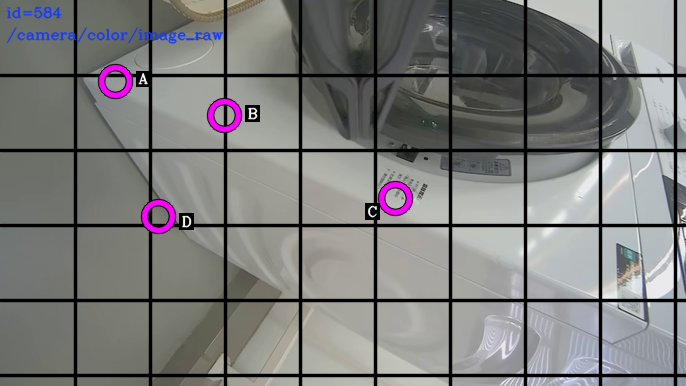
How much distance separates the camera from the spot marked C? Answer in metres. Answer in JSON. {"result_m": 0.29}
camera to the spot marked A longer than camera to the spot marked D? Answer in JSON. {"result": false}
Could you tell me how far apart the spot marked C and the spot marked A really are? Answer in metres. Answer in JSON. {"result_m": 0.38}
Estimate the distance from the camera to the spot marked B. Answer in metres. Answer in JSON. {"result_m": 0.36}
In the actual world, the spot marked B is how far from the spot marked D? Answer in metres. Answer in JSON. {"result_m": 0.41}
